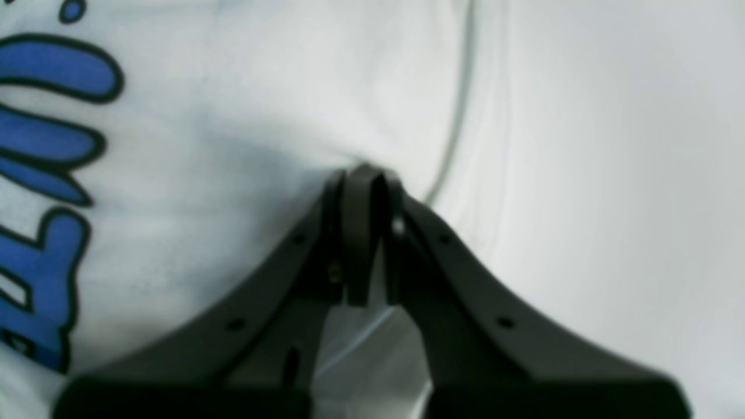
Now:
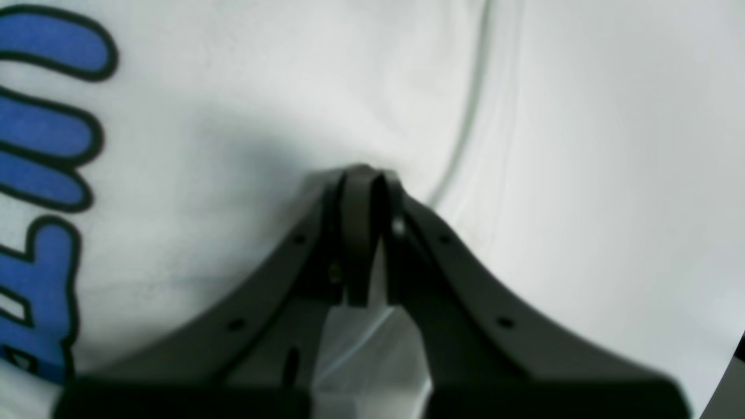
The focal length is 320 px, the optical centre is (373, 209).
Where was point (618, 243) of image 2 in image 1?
[688, 305]
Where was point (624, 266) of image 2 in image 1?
[691, 328]
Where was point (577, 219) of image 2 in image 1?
[650, 277]
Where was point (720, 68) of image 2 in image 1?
out of view
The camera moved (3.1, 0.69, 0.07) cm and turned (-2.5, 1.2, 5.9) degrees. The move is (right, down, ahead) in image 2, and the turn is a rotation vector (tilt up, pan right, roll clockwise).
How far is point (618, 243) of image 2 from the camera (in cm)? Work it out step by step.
Match in image 1: (688, 305)
Lens distortion: small
Without the rotation = (688, 305) rotated by (2.5, -1.2, -5.9) degrees = (679, 257)
Parallax in x = 679 - 618 = 61 px
Pixels from centre = 679 - 373 = 306 px
Depth = (focal length * move right - pixels from centre * move ahead) / parallax = (320 * 3.1 - 306 * 0.07) / 61 = (992 - 21.42) / 61 = 970.58 / 61 = 15.9 cm
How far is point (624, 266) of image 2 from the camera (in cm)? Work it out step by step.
Match in image 1: (691, 328)
Lens distortion: small
Without the rotation = (691, 328) rotated by (2.5, -1.2, -5.9) degrees = (683, 278)
Parallax in x = 683 - 624 = 59 px
Pixels from centre = 683 - 373 = 310 px
Depth = (focal length * move right - pixels from centre * move ahead) / parallax = (320 * 3.1 - 310 * 0.07) / 59 = (992 - 21.7) / 59 = 970.3 / 59 = 16.4 cm
